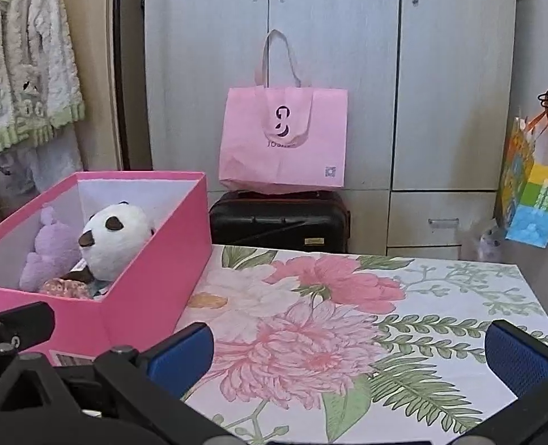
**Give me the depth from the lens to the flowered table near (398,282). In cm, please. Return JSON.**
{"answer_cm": 48.1}

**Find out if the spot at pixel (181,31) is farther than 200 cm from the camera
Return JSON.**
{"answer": false}

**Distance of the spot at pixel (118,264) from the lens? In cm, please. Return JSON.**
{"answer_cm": 39.6}

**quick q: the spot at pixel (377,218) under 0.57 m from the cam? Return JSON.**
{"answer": false}

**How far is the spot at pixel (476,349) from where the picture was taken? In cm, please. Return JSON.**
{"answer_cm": 36.2}

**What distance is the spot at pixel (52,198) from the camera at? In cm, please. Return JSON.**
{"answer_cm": 49.7}

